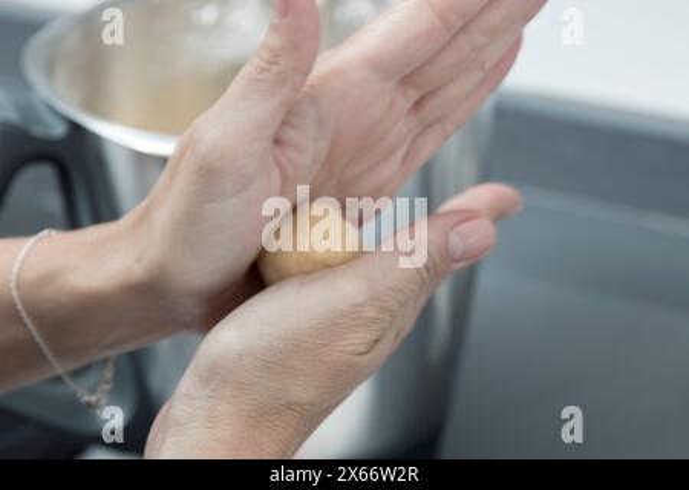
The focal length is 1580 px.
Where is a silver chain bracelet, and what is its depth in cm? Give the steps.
Pixel: (46, 351)
Opposite edges: (16, 261), (100, 411)
Size in pixels = √((100 - 16)² + (411 - 261)²) = 172 px
Real size ≈ 7.0 cm
Depth = focal length × real size / size in pixels = 1580 × 7.0 / 172 = 64.3 cm
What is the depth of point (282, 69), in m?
0.526
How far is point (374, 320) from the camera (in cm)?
54.6
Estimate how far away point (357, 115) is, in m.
0.594
